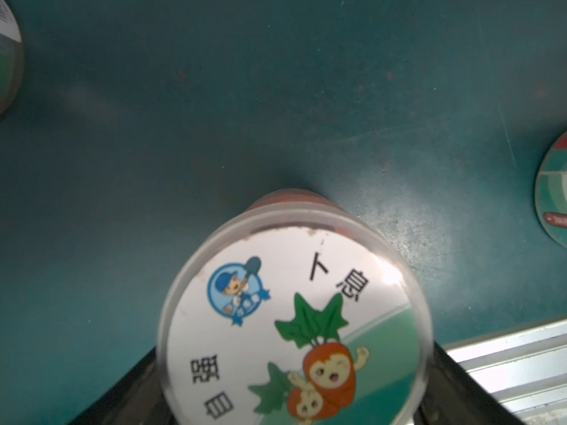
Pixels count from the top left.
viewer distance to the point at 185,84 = 14.3cm
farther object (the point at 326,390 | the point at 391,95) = the point at 391,95
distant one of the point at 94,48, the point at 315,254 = the point at 94,48
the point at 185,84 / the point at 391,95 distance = 12.3cm
